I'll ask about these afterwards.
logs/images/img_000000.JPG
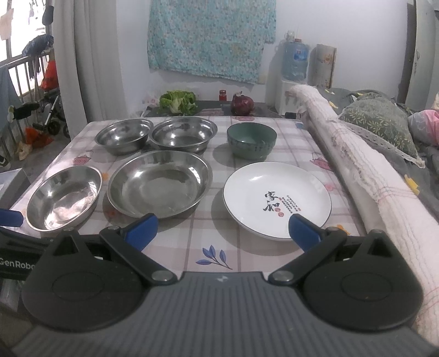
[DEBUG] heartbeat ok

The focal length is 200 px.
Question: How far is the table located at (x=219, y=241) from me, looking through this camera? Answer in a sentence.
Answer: From the look of it, the table located at (x=219, y=241) is 0.29 m from the camera.

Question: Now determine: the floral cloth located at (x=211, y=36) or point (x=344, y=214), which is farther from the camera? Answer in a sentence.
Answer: For the floral cloth located at (x=211, y=36) versus point (x=344, y=214), the deeper object is the floral cloth located at (x=211, y=36).

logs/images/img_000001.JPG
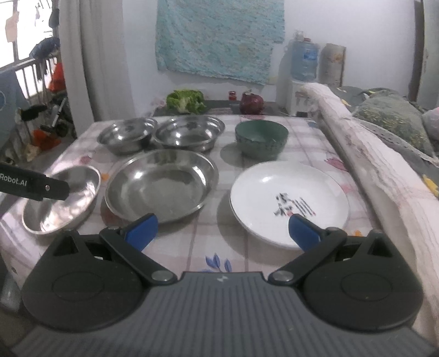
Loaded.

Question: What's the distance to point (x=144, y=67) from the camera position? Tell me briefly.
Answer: The distance between the lens and point (x=144, y=67) is 1.82 m.

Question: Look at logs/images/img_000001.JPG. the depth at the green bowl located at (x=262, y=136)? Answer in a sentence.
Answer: Relative to the camera, the green bowl located at (x=262, y=136) sits at a depth of 0.46 m.

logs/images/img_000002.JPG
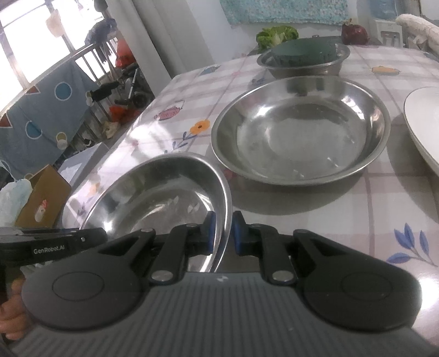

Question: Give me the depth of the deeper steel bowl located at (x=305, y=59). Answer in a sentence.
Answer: The camera is separated from the deeper steel bowl located at (x=305, y=59) by 0.25 m.

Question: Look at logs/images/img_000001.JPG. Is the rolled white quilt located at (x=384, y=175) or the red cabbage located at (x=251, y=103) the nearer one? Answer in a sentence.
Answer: For the rolled white quilt located at (x=384, y=175) versus the red cabbage located at (x=251, y=103), closer to the camera is the rolled white quilt.

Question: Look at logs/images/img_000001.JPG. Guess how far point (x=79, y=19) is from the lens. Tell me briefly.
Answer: Point (x=79, y=19) sits 1.01 m from the camera.

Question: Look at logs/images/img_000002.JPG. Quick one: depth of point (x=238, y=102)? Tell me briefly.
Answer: Point (x=238, y=102) has a depth from the camera of 0.26 m.

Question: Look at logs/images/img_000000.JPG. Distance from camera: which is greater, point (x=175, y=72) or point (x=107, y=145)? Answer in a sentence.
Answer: When point (x=175, y=72) and point (x=107, y=145) are compared by camera distance, the farther is point (x=175, y=72).

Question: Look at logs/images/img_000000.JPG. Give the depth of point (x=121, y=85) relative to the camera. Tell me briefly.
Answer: The distance between the lens and point (x=121, y=85) is 1.60 m.

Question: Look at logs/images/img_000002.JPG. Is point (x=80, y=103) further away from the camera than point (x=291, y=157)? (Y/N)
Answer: Y

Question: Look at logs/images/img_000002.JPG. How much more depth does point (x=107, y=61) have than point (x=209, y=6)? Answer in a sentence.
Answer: Point (x=107, y=61) sits deeper in the scene than point (x=209, y=6), by 0.57 m.

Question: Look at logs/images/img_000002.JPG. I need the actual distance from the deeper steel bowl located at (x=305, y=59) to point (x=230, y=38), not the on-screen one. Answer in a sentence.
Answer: The vector from the deeper steel bowl located at (x=305, y=59) to point (x=230, y=38) has a length of 1.98 m.

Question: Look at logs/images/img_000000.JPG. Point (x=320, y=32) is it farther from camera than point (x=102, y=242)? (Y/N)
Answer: Y

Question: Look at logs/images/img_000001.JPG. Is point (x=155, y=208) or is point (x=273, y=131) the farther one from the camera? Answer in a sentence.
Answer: When point (x=155, y=208) and point (x=273, y=131) are compared by camera distance, the farther is point (x=273, y=131).

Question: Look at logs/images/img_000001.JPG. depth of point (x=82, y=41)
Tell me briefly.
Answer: Point (x=82, y=41) appears at a camera distance of 1.17 m.

